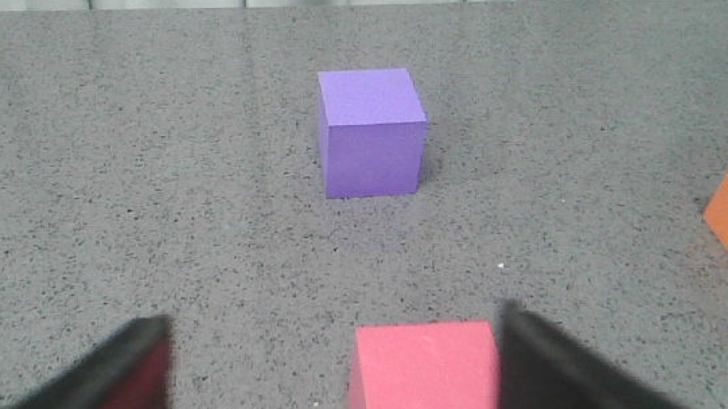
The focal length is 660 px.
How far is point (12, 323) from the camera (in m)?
0.357
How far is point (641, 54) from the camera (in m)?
0.576
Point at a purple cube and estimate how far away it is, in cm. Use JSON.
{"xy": [373, 125], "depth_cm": 39.7}
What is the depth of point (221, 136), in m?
0.479
